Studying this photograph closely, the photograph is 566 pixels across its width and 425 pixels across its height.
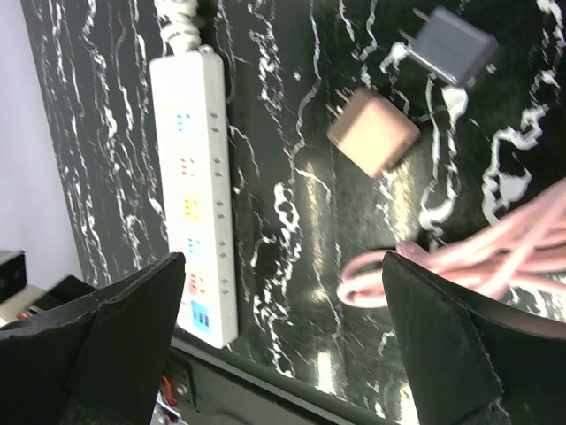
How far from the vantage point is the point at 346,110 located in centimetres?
22.7

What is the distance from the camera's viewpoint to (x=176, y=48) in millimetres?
318

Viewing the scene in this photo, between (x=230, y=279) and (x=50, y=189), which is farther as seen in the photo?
(x=50, y=189)

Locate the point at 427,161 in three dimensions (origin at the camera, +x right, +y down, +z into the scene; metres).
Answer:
(0.093, -0.036, 0.227)

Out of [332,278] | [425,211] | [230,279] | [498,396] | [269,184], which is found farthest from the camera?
[230,279]

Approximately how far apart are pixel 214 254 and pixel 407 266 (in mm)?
254

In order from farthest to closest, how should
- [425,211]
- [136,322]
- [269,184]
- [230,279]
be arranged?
1. [230,279]
2. [269,184]
3. [425,211]
4. [136,322]

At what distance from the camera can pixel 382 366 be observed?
0.934 feet

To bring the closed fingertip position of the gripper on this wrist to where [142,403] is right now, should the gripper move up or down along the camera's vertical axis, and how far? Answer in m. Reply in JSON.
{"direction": "down", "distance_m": 0.038}

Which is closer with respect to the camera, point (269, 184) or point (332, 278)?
point (332, 278)

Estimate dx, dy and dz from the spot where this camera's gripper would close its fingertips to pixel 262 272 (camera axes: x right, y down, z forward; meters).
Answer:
(-0.023, 0.037, 0.201)

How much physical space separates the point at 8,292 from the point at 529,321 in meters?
0.411

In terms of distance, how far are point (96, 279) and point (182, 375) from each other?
0.273 m

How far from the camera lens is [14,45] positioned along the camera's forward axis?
61.3 cm

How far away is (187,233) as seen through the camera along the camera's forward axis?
1.197ft

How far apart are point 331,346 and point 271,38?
10.70 inches

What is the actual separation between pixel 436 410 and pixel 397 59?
20.5 cm

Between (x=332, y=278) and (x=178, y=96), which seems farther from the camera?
(x=178, y=96)

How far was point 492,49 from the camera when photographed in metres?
0.183

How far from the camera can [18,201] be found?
63.6 cm

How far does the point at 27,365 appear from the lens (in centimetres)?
5.9

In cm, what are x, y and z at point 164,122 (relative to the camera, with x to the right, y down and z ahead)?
(-12.2, -9.4, 34.6)

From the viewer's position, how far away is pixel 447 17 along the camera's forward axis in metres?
0.178

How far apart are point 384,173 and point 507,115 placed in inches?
3.20

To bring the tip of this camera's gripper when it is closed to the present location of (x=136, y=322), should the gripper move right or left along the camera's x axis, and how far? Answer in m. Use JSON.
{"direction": "left", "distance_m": 0.042}

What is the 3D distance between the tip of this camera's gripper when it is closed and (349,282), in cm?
9.7

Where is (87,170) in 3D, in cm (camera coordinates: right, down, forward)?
(-32.5, -7.5, 56.0)
